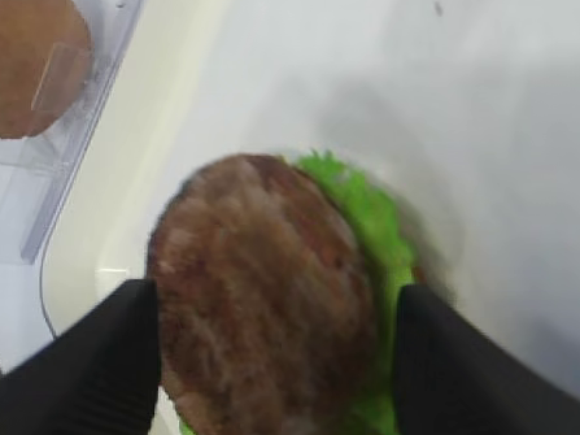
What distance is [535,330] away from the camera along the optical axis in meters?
0.165

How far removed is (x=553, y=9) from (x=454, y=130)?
0.040 meters

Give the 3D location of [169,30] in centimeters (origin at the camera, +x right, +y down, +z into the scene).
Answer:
(-5.3, -8.1, 27.2)

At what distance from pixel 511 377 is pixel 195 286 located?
0.114 m

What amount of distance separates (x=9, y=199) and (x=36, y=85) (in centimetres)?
10.4

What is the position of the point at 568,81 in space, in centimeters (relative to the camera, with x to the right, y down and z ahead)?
(7.1, -3.5, 16.1)

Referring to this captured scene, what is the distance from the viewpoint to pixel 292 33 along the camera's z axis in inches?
9.11

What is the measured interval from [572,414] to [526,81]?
11.4 centimetres

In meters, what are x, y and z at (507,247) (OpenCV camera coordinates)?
(0.058, 0.008, 0.171)

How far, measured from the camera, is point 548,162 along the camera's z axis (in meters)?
0.164

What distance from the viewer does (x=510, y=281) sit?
170 millimetres

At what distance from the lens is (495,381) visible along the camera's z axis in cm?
8.4

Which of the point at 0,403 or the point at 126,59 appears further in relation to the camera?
the point at 126,59

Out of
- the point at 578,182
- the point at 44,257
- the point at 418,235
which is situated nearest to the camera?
the point at 578,182

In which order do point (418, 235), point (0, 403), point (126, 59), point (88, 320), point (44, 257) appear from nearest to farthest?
point (0, 403), point (88, 320), point (418, 235), point (126, 59), point (44, 257)

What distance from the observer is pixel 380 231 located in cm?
17.2

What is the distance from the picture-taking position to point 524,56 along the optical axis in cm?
16.9

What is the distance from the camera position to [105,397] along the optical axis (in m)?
0.091

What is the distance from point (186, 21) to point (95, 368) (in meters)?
0.214

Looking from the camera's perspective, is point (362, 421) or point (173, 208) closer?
point (362, 421)

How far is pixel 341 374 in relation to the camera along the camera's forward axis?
166 millimetres

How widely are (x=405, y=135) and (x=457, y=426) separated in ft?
0.395
